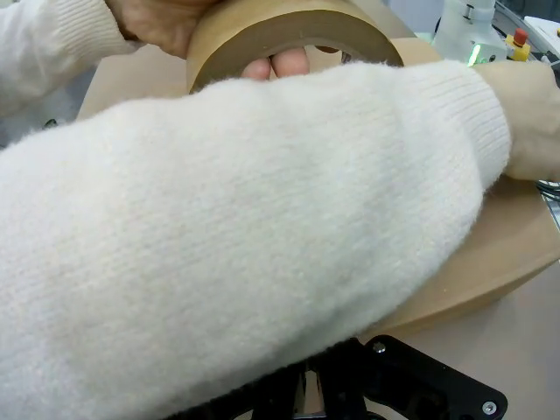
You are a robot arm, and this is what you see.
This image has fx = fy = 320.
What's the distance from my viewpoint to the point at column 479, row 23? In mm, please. about 468 millimeters
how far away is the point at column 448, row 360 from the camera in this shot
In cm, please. about 22.2 centimeters
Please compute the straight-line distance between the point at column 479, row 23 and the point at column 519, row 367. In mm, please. about 620 millimeters
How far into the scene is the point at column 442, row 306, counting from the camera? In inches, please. about 6.1 inches
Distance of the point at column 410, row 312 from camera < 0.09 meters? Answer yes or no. no
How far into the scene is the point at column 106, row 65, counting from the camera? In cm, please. about 52.0 centimeters
